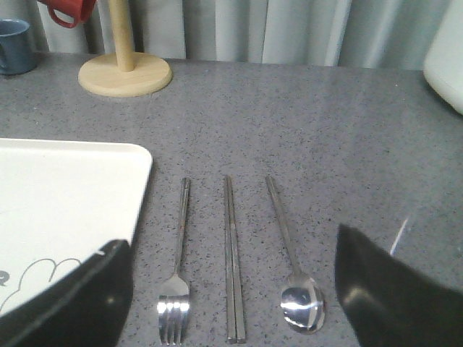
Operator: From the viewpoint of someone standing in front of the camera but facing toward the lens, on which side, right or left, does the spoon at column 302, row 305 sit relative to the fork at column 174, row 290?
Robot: Left.
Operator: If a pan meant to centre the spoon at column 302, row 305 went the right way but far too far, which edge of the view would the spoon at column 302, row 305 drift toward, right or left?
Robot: Left.
